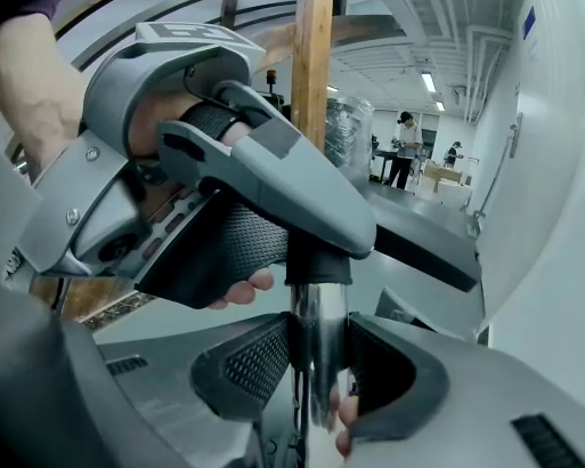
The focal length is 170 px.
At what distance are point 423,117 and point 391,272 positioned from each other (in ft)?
25.093

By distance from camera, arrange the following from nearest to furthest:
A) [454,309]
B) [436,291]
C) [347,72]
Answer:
[454,309] < [436,291] < [347,72]

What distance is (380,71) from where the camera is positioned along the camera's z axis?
289.2 cm

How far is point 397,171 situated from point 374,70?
2.862m

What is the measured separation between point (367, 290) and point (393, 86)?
19.798ft

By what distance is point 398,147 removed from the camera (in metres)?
2.629

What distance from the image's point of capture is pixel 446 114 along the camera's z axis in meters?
3.987

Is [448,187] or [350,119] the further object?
[448,187]

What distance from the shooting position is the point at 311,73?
0.719m

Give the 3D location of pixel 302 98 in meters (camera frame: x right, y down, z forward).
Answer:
(0.034, -0.768, 0.820)

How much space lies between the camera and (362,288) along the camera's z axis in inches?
33.93

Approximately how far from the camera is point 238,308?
822 millimetres

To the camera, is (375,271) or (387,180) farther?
(387,180)

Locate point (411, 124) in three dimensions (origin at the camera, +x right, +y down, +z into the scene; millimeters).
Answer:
(2095, -2003, 2310)

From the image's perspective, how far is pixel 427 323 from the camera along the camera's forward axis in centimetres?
24.9

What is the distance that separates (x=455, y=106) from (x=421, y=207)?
558.7 cm

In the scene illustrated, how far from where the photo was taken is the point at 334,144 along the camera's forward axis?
1407 millimetres

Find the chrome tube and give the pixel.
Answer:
[317, 330]
